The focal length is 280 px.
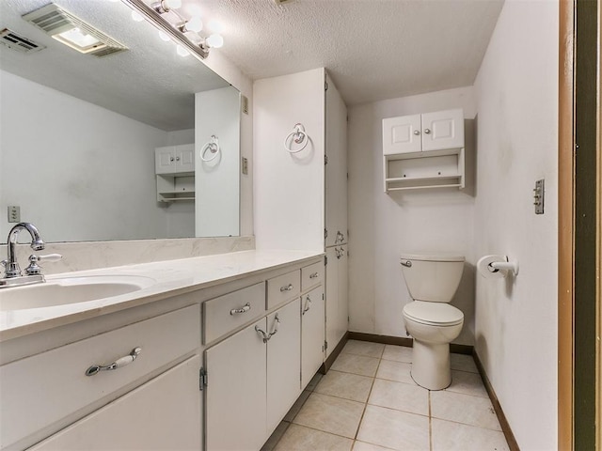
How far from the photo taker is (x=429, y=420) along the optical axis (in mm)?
1511

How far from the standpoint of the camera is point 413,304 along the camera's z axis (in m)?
2.02

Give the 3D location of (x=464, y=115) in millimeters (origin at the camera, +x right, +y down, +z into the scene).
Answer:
(1322, -895, 2279)

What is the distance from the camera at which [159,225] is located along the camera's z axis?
4.72 feet

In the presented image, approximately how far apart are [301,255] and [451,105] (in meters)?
1.81

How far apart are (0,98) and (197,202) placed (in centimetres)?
89

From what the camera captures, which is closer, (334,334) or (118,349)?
(118,349)

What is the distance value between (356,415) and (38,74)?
208cm

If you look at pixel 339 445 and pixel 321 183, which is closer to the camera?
pixel 339 445

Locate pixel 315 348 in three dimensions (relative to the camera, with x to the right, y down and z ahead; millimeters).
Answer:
(92, 779, 1785)

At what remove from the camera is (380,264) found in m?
2.53

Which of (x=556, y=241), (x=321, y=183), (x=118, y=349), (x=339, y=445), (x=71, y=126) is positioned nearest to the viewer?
(x=118, y=349)

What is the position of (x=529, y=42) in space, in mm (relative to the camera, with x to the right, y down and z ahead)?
(890, -714, 1099)

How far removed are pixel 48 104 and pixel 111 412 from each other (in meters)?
1.07

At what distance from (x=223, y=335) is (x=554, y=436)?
1082 millimetres

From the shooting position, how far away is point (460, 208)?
7.53 feet

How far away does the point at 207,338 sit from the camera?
89 centimetres

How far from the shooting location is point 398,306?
2.46 m

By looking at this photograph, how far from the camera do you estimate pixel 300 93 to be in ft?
6.64

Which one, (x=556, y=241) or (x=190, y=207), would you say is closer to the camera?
(x=556, y=241)

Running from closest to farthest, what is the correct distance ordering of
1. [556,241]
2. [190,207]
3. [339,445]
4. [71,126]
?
[556,241], [71,126], [339,445], [190,207]

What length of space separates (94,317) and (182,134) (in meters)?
1.25

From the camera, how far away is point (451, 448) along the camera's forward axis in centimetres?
132
